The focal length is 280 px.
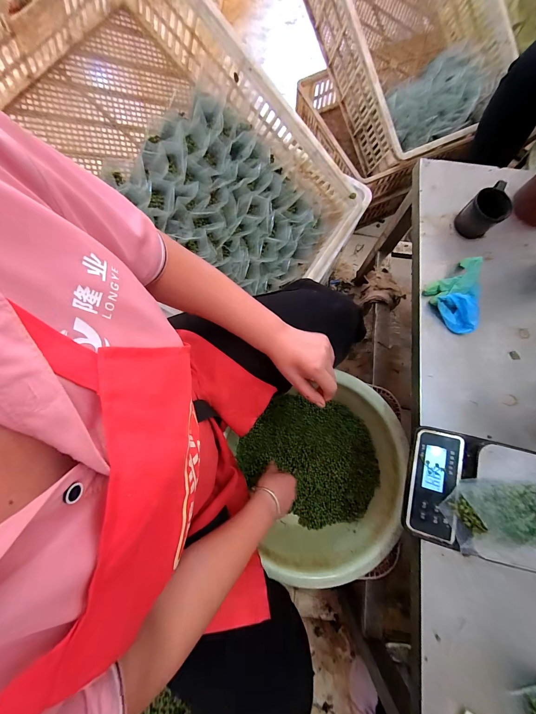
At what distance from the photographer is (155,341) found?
240 millimetres

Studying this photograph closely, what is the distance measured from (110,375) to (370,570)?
556mm

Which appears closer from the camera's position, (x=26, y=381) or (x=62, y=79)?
(x=26, y=381)

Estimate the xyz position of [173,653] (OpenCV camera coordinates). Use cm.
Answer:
(-9.3, 28.9, 27.1)

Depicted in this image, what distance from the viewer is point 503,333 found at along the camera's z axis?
478 millimetres

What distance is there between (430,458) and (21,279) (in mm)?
489

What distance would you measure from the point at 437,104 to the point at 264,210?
66.5cm

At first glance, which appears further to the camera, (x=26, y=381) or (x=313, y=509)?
(x=313, y=509)

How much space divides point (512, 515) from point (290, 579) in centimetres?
35.5

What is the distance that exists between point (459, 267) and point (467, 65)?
807mm

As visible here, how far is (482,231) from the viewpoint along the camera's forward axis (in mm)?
494

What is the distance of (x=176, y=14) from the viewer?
538 millimetres

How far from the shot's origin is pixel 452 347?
18.33 inches

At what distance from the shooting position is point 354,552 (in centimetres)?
51.6

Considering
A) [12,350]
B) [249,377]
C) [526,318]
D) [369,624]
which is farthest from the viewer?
[369,624]

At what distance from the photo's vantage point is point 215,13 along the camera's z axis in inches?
19.49

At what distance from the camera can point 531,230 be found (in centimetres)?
52.5

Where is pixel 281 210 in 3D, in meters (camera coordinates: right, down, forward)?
(0.029, -0.326, 0.615)

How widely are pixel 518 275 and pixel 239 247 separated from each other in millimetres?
532

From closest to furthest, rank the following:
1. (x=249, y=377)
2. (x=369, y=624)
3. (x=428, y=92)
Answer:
(x=249, y=377)
(x=369, y=624)
(x=428, y=92)

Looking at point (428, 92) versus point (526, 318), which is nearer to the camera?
point (526, 318)

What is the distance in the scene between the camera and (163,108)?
607 mm

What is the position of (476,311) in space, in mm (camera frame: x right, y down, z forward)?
(337, -74, 449)
